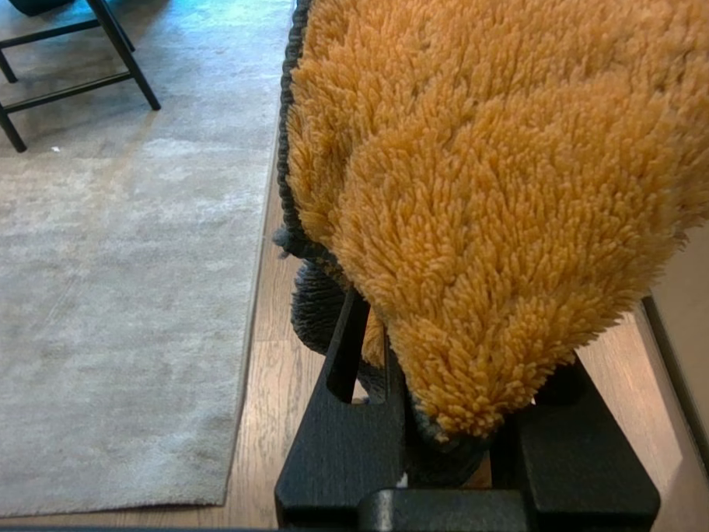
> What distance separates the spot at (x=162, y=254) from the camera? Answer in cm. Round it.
130
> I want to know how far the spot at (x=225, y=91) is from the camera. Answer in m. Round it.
1.67
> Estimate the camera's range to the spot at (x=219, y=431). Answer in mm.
1031
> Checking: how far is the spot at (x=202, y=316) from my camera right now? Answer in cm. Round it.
119
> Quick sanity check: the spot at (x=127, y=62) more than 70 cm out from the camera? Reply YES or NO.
YES
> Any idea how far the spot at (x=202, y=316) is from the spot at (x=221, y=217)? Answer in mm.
298
